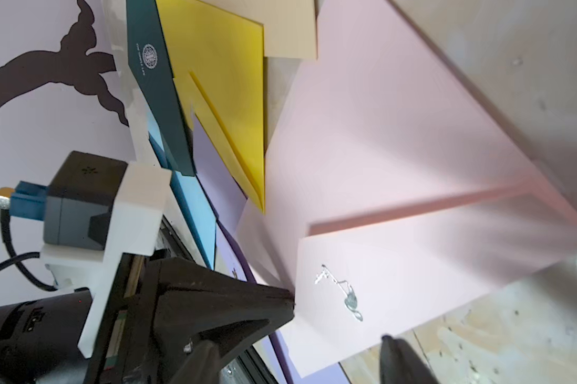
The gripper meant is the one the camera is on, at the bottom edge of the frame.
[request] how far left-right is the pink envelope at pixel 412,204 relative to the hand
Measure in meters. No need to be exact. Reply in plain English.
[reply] The sideways correction needed to align the end effector with the pink envelope at pixel 412,204 is 0.04 m right.
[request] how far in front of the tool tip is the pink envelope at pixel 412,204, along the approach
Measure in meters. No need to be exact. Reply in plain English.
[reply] Counting only the direction the gripper points, the pink envelope at pixel 412,204 is ahead of the jaw tips by 0.05 m.
